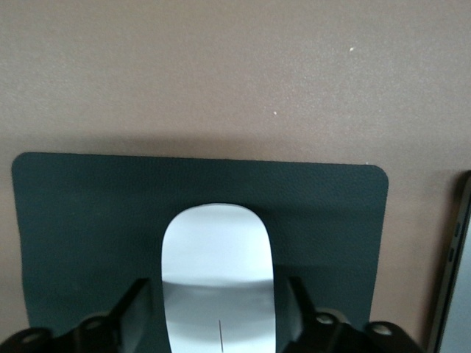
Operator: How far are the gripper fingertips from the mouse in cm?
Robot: 2.3
